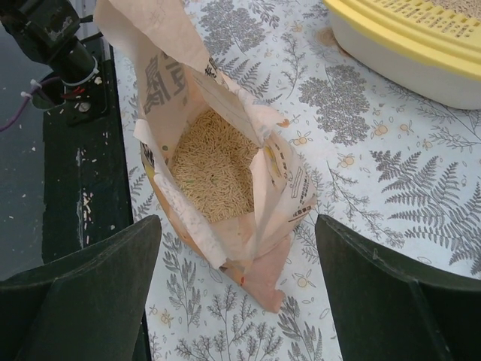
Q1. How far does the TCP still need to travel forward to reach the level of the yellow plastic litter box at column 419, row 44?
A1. 21.6 centimetres

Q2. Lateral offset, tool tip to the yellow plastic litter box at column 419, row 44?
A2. 18.1 centimetres to the right

